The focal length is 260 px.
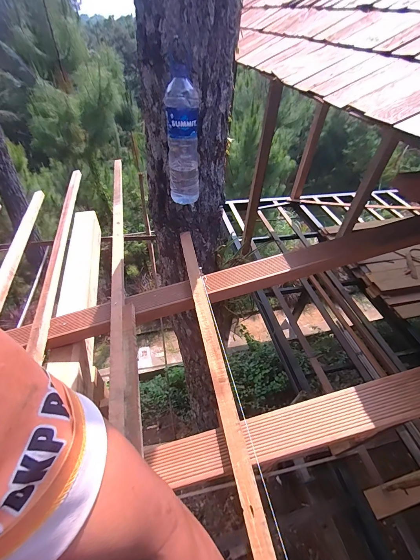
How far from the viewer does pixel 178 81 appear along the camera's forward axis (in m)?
0.606

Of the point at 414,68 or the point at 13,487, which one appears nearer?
the point at 13,487

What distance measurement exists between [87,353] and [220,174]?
2.321 ft

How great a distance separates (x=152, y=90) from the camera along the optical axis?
0.689 metres

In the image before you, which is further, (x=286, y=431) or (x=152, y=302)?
(x=152, y=302)

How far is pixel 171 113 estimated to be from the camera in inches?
24.34

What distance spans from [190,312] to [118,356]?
27.24 inches

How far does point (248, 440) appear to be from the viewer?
1.501 feet

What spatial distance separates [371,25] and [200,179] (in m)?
0.763

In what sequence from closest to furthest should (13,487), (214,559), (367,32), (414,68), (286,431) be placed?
(13,487)
(214,559)
(286,431)
(414,68)
(367,32)

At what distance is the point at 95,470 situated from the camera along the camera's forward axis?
181 mm

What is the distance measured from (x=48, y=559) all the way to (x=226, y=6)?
3.004ft

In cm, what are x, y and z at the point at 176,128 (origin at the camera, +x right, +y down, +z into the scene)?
(-8.3, -36.9, 63.4)

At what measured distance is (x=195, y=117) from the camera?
2.094 feet

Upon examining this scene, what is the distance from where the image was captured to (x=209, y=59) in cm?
63.6

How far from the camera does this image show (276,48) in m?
1.113

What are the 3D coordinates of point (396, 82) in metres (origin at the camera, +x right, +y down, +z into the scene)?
(0.420, -0.446, 0.588)

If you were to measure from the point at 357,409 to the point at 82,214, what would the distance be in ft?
3.960

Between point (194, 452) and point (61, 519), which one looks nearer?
point (61, 519)

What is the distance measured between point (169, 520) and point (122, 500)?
0.207 ft

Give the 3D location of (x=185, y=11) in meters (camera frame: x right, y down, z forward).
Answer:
(-0.054, -0.593, 0.576)

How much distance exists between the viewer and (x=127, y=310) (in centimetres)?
66.2

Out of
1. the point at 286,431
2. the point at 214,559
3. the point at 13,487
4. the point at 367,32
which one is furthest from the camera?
the point at 367,32
